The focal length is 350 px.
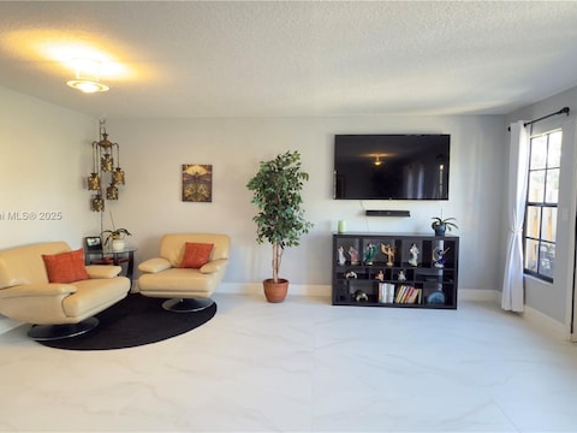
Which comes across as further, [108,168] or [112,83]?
[108,168]

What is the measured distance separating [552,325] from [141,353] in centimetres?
395

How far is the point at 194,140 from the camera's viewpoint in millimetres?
4819

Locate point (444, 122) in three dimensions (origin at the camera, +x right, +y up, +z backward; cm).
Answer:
(201, 121, -446)

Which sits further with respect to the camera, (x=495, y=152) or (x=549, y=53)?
(x=495, y=152)

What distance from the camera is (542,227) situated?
3763 mm

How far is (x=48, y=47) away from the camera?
8.14 ft

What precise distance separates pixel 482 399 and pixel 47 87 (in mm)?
4588

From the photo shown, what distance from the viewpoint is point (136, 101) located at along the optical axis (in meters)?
3.94

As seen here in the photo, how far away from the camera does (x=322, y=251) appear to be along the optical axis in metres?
4.73

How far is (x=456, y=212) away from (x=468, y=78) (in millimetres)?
1967

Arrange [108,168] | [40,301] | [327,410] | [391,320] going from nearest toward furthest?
[327,410]
[40,301]
[391,320]
[108,168]

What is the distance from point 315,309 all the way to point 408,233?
61.1 inches

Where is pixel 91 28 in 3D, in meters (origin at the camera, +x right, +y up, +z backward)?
(-1.23, 1.18, -2.20)

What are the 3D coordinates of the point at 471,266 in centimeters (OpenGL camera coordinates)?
(241, -65, -454)

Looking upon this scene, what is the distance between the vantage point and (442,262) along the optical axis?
4.29m

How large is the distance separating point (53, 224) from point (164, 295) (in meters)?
1.62

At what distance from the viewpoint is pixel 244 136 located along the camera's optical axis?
15.6 feet

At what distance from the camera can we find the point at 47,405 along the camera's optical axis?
7.44ft

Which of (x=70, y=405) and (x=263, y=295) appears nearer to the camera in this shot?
(x=70, y=405)

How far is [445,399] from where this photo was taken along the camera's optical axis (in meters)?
2.33

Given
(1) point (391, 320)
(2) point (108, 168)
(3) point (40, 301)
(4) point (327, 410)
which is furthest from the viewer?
(2) point (108, 168)

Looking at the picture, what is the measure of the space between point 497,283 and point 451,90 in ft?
8.62
